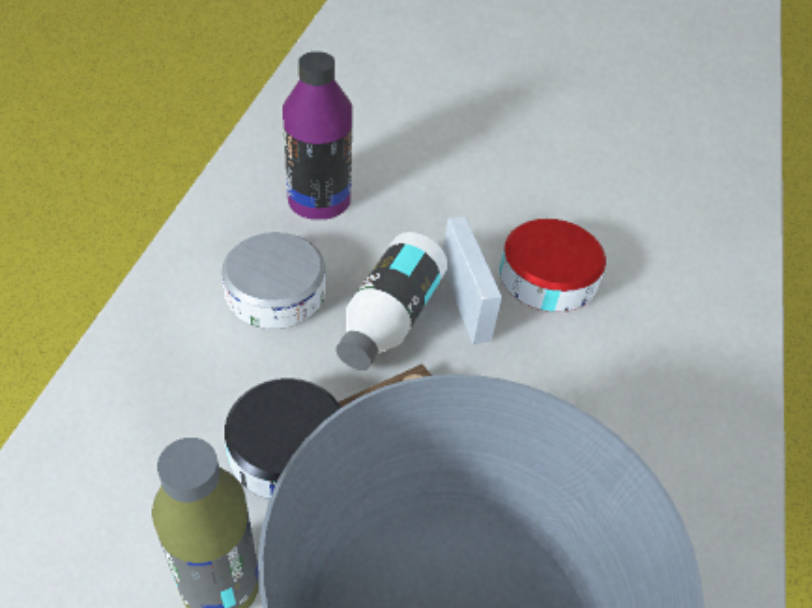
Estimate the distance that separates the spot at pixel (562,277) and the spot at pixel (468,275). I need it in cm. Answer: Approximately 8.1 centimetres.
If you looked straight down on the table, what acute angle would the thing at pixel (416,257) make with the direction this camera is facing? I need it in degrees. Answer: Approximately 21°.
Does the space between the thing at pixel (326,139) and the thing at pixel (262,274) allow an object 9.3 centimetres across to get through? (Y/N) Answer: N.
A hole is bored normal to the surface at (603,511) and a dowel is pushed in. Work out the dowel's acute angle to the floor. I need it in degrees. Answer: Approximately 11°.
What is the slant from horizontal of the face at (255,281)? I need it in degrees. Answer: Approximately 0°.
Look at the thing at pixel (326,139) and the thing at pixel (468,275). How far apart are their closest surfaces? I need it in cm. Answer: Approximately 10.9 centimetres.
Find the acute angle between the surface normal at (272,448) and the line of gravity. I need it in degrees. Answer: Approximately 0°.
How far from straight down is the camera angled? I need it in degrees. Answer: Approximately 41°.
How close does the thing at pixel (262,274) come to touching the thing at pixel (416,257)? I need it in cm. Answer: Approximately 3.0 centimetres.
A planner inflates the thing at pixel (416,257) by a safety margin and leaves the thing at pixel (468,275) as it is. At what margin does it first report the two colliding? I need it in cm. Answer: Approximately 0.5 centimetres.
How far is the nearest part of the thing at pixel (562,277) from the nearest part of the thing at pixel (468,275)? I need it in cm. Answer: Approximately 2.9 centimetres.
